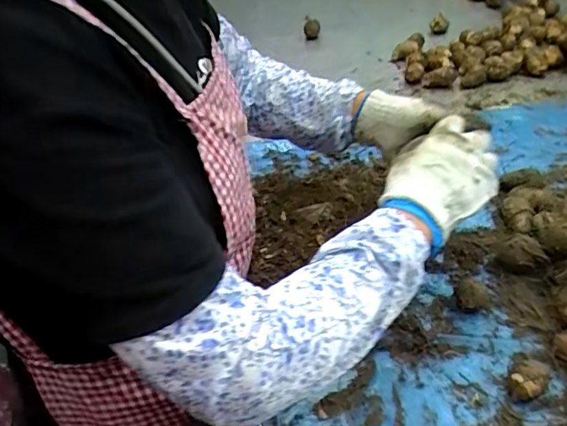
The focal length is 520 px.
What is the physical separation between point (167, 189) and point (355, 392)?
31.3 cm

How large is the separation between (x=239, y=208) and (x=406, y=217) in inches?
5.87

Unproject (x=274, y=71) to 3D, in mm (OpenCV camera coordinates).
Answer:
(-12, -182, 669)

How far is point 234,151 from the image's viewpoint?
474 mm

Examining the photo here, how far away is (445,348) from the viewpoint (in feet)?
1.831

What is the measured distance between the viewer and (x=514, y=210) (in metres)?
0.677

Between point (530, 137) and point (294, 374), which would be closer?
point (294, 374)

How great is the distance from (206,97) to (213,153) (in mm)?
52

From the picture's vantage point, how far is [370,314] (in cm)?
41.1

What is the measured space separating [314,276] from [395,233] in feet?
0.270

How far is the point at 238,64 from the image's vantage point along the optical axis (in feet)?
2.166

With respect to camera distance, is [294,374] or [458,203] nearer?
[294,374]

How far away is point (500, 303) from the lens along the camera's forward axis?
1.978ft

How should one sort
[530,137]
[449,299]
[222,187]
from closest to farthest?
[222,187] < [449,299] < [530,137]

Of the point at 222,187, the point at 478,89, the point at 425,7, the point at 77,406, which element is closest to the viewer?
the point at 222,187

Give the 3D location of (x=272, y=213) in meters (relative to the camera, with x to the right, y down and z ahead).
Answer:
(-0.016, 0.000, 0.737)

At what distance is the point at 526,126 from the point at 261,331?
2.318ft

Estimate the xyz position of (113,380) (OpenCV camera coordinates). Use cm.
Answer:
(-16.1, 15.9, 49.3)

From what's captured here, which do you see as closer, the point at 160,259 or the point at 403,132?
the point at 160,259

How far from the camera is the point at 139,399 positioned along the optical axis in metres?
0.504

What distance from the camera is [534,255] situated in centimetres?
60.4

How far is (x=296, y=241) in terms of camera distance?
2.133 ft

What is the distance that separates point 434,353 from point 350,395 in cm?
10.5
